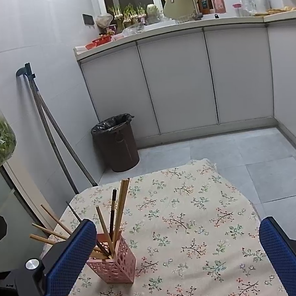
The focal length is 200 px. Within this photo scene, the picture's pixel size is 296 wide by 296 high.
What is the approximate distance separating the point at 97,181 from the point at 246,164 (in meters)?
0.909

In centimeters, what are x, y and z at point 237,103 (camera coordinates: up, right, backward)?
(30.5, 58.2, -123.0)

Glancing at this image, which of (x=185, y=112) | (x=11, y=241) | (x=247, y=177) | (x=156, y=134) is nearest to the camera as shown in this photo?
(x=11, y=241)

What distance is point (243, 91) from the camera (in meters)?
1.182

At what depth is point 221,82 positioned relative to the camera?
1.182 metres

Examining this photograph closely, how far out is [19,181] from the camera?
0.544 meters

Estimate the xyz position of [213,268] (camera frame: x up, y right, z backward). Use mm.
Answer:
(-241, 125, -340)

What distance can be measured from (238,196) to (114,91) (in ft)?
3.512

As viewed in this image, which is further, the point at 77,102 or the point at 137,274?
the point at 77,102

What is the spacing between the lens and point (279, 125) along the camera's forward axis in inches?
46.09

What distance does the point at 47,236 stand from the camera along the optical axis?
0.618 meters

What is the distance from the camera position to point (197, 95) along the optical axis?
1251 millimetres

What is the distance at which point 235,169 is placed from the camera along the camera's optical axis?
1.003 meters

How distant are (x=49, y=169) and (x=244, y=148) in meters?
1.100

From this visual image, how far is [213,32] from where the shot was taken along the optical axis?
103.7 cm

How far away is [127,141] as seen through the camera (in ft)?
4.097

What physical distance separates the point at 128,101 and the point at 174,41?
19.32 inches

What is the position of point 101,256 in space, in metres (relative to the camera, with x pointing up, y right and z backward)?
(-0.217, -0.102, -0.364)

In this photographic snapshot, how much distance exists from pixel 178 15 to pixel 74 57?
0.848 meters

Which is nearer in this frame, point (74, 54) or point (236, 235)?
point (236, 235)

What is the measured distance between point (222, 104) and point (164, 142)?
0.489 meters

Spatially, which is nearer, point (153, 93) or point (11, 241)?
point (11, 241)

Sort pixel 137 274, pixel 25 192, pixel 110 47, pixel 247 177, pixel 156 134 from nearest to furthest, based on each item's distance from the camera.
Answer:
pixel 137 274, pixel 25 192, pixel 247 177, pixel 110 47, pixel 156 134
